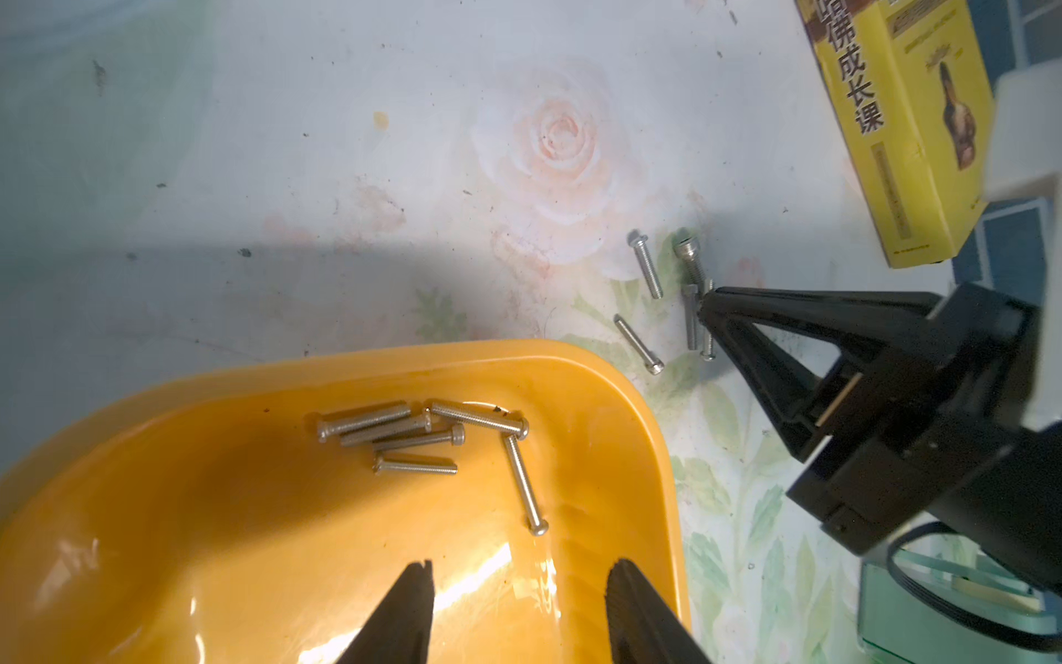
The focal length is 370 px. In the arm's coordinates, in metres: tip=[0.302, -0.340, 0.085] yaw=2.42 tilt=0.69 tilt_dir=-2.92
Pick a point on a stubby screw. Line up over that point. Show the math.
Stubby screw: at (451, 436)
Going straight down, the gripper lands at: (450, 497)
Offset right in the picture ≈ -0.001 m
Offset up in the picture ≈ 0.023 m
Picture right, in the arm's axes = (cos(yaw), sin(yaw)) = (cos(2.42), sin(2.42)) = (-0.751, 0.661)
Picture up, in the arm's axes = (-sin(yaw), cos(yaw)) = (-0.661, -0.751)
Move = offset right × picture right + offset up × picture up = -0.001 × (-0.751, 0.661) + 0.023 × (-0.661, -0.751) = (-0.014, -0.018) m
Target = tip + move = (0.302, -0.340) + (-0.014, -0.018) = (0.288, -0.358) m
Distance to move = √((-0.014)² + (-0.018)²) = 0.023 m
Already lined up (within 0.02 m)? 0.023 ≥ 0.02, so no
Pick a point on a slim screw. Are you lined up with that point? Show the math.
Slim screw: at (400, 411)
Going straight down, the gripper lands at: (450, 497)
Offset right in the picture ≈ -0.021 m
Offset up in the picture ≈ 0.034 m
Picture right, in the arm's axes = (cos(yaw), sin(yaw)) = (cos(2.42), sin(2.42)) = (-0.751, 0.661)
Picture up, in the arm's axes = (-sin(yaw), cos(yaw)) = (-0.661, -0.751)
Move = offset right × picture right + offset up × picture up = -0.021 × (-0.751, 0.661) + 0.034 × (-0.661, -0.751) = (-0.007, -0.039) m
Target = tip + move = (0.302, -0.340) + (-0.007, -0.039) = (0.295, -0.379) m
Distance to move = √((-0.007)² + (-0.039)²) = 0.040 m
Lined up (within 0.02 m)? 0.040 ≥ 0.02, so no
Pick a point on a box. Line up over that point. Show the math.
Box: at (897, 53)
Going straight down, the gripper lands at: (450, 497)
Offset right in the picture ≈ 0.292 m
Offset up in the picture ≈ 0.251 m
Picture right, in the arm's axes = (cos(yaw), sin(yaw)) = (cos(2.42), sin(2.42)) = (-0.751, 0.661)
Picture up, in the arm's axes = (-sin(yaw), cos(yaw)) = (-0.661, -0.751)
Move = offset right × picture right + offset up × picture up = 0.292 × (-0.751, 0.661) + 0.251 × (-0.661, -0.751) = (-0.385, 0.005) m
Target = tip + move = (0.302, -0.340) + (-0.385, 0.005) = (-0.083, -0.335) m
Distance to move = √((-0.385)² + 0.005²) = 0.385 m
Already lined up (within 0.02 m)? 0.385 ≥ 0.02, so no
